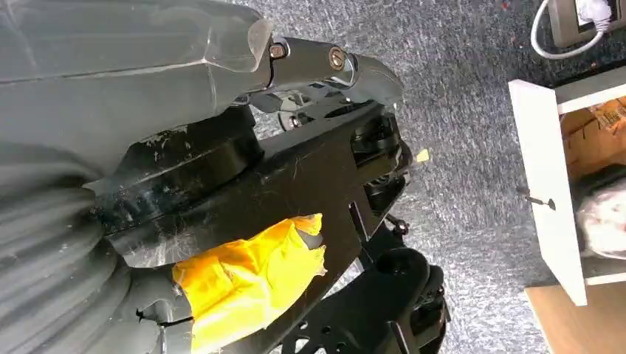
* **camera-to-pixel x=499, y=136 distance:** 44.1 cm
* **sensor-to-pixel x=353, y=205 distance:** 19.9 cm
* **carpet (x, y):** x=458, y=89
